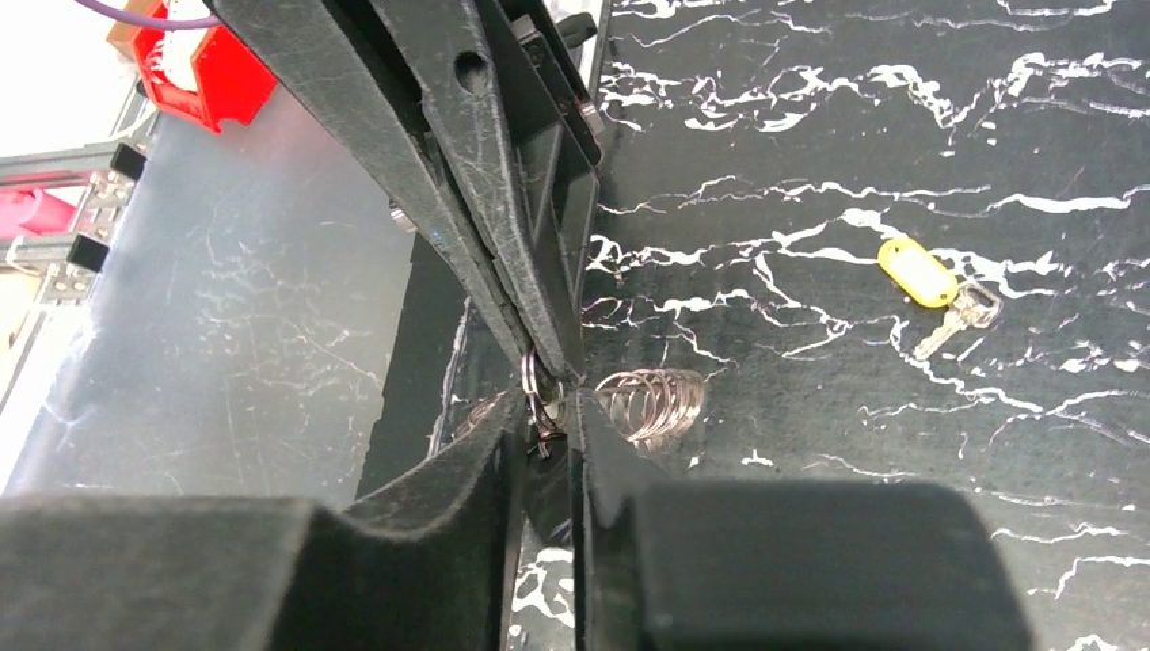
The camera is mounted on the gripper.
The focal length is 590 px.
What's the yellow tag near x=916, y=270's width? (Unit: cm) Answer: 2.4 centimetres.
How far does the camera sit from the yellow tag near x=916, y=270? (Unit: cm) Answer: 32.7 centimetres.
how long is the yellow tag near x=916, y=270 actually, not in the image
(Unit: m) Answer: 0.048 metres.
